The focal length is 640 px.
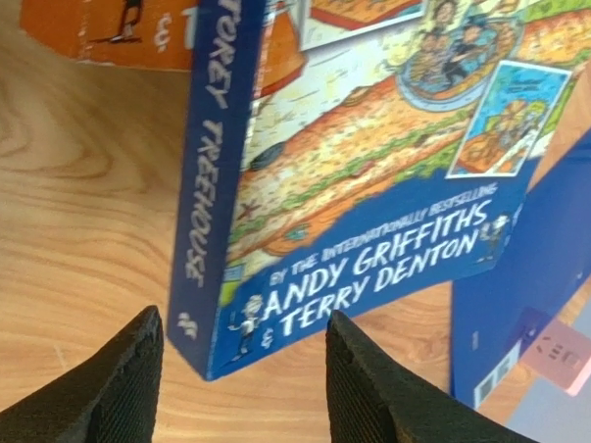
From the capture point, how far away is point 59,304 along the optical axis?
8.15 inches

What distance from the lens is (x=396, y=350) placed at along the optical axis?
44.1 cm

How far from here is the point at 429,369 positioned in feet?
1.658

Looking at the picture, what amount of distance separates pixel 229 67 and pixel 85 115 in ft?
0.253

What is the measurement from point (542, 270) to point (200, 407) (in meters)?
0.390

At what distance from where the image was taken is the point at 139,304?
236 mm

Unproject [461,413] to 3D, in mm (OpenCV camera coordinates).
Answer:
(23, 27, 90)

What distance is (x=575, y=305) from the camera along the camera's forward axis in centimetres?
76.9

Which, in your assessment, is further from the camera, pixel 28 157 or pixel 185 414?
pixel 185 414

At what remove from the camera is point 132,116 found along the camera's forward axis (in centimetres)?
19.5

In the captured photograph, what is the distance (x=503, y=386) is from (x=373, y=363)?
2.182 feet

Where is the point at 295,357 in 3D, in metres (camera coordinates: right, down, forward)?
(-0.001, 0.073, 0.342)

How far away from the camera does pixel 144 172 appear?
208 millimetres

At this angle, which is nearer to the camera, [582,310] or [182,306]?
[182,306]

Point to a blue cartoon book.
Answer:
[378, 99]

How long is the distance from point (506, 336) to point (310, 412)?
0.270 metres

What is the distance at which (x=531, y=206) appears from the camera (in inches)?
19.40

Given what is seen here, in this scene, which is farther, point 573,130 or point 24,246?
point 573,130
